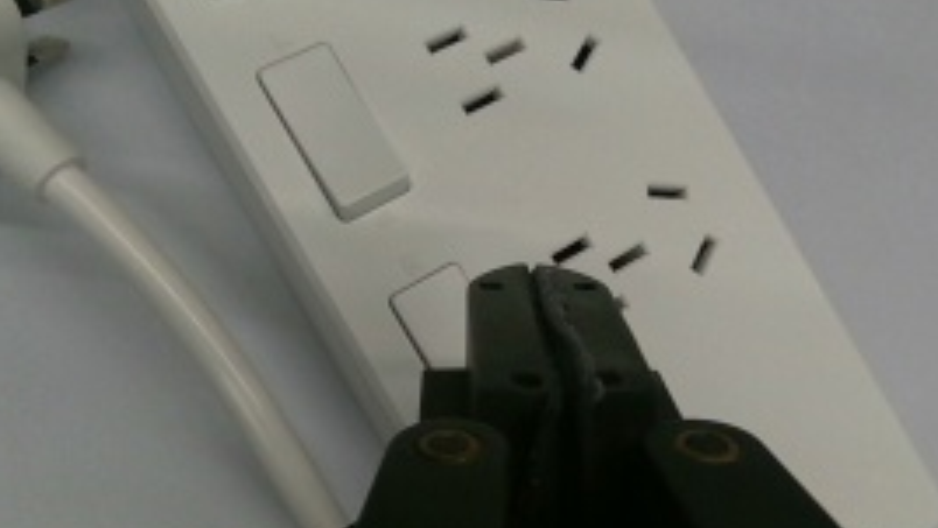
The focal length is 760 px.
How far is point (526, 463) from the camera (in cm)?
7.9
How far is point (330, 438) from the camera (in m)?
0.14
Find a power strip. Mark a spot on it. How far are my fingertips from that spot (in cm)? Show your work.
Where the fingertips would meet: pixel (547, 339), depth ≈ 11.2 cm
Power strip: pixel (432, 71), depth ≈ 13.5 cm
Forward = object depth − fingertip depth = 13.5 − 11.2 = 2.3 cm
Right of the fingertips ≈ -1.8 cm
Down from the fingertips ≈ -4.7 cm
Distance = √(forward² + right² + down²) = √(2.3² + (-1.8)² + (-4.7)²) = 5.5 cm
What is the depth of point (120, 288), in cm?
14.0
